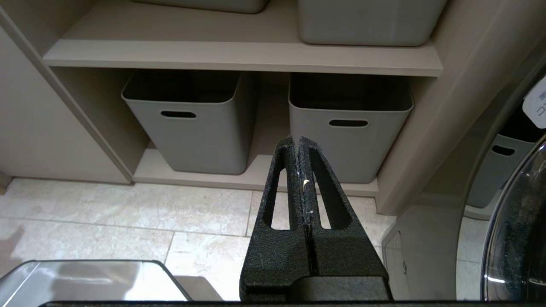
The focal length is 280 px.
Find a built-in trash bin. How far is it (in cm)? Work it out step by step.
Position in the image: (370, 114)
Edges: (290, 126), (399, 130)
Size in the image = √((399 − 290)² + (130 − 126)²) = 109 px
Actual size ≈ 23.0 cm
Distance from the camera = focal length × actual size ÷ size in the image = 280 × 23.0 ÷ 109 = 59.1 cm
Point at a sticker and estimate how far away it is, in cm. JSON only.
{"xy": [533, 105], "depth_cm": 26.5}
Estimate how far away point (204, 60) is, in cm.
49.0
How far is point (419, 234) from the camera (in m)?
0.498
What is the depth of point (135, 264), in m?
0.455
